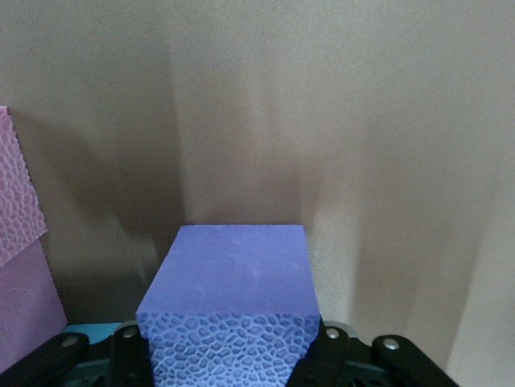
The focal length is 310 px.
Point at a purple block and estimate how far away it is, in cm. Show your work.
Position in the image: (228, 314)
Edges: (139, 306), (317, 305)
Span in the image = sqrt((317 - 139)^2 + (306 - 305)^2) = 178 px
True span ≈ 5.8 cm
Distance = focal length * true span / span in the image = 310 * 5.8 / 178 = 10.1 cm
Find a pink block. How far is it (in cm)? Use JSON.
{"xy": [33, 318], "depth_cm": 15.1}
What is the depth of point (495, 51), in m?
0.124
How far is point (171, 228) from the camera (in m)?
0.154
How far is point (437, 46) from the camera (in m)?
0.123
